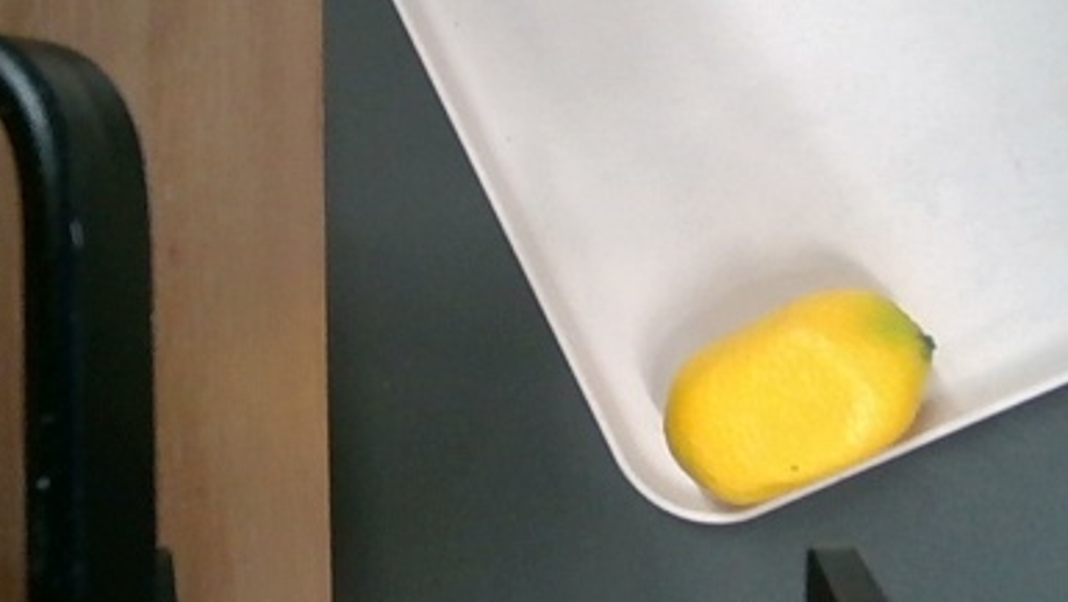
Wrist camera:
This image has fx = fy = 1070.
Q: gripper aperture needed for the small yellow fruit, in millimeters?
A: 48
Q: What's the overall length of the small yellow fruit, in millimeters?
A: 80
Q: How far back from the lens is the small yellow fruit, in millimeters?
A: 304
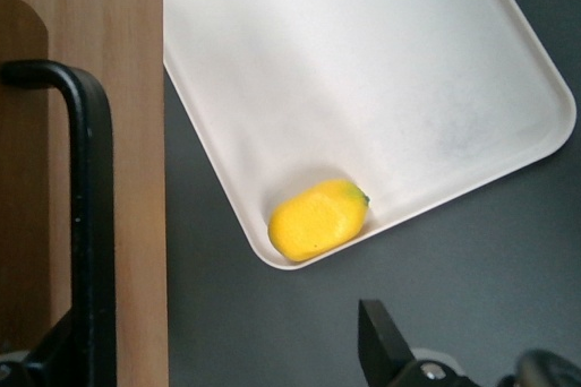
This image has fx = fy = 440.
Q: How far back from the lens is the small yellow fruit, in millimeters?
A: 327
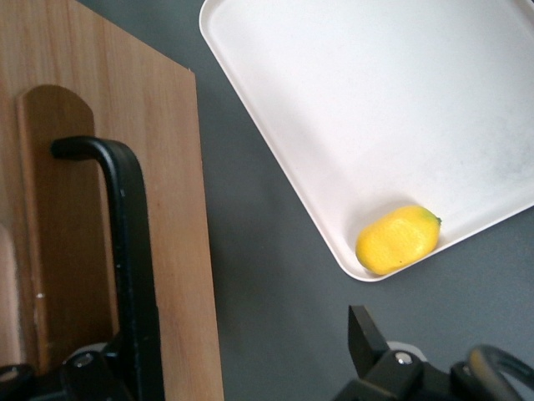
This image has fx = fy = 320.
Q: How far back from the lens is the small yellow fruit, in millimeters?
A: 293
